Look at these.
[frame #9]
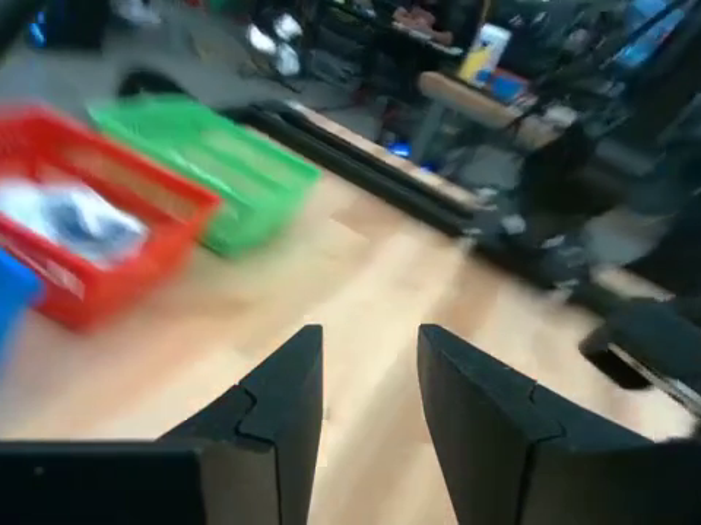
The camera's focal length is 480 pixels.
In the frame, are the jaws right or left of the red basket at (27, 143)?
Right.
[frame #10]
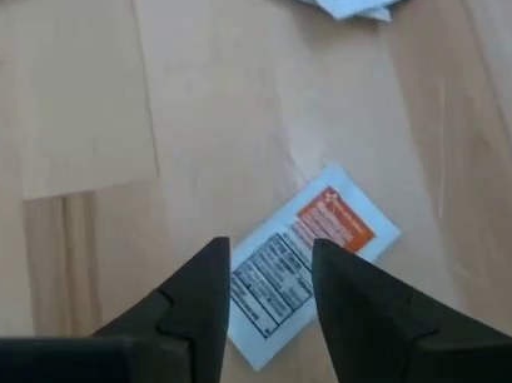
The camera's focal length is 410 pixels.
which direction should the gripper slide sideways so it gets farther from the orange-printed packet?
Left.
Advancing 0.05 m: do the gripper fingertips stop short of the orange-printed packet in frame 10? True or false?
False.
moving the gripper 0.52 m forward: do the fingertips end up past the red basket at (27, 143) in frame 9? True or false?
True.
